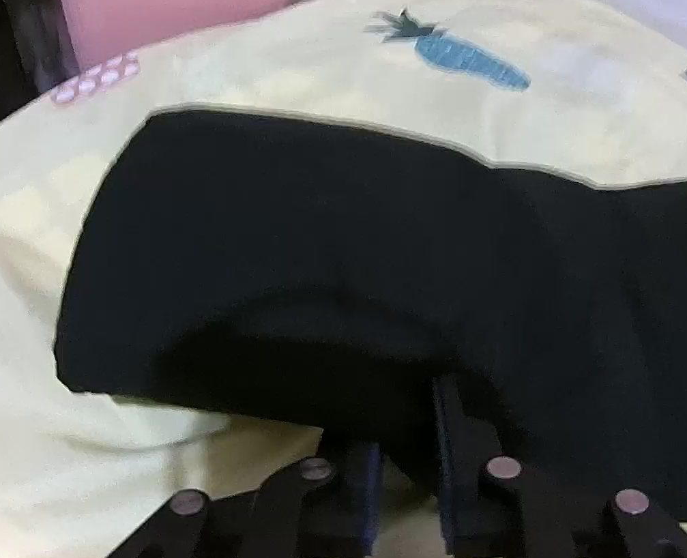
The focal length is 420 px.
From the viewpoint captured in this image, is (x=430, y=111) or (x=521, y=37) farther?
(x=521, y=37)

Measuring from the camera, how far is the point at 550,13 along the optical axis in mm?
335

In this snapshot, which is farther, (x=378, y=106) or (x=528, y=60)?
(x=528, y=60)

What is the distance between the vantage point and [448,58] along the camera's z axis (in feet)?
0.775

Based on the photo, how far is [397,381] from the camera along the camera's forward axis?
97 millimetres

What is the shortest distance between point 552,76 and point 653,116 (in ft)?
0.294

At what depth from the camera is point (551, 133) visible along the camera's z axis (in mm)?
193

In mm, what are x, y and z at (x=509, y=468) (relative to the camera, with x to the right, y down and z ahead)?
(30, 36, 69)

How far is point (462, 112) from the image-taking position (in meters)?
0.194

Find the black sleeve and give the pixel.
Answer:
[413, 252]

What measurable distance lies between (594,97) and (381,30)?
158 millimetres

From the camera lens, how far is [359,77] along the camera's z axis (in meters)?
0.209

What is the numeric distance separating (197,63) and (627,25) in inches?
18.86

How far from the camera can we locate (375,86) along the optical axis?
0.665 feet

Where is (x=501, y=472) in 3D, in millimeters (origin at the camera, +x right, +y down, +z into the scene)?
(28, 36, 68)

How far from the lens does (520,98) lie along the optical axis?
214 mm

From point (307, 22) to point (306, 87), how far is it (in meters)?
0.098

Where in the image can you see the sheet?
(3, 355)

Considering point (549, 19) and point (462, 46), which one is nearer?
point (462, 46)
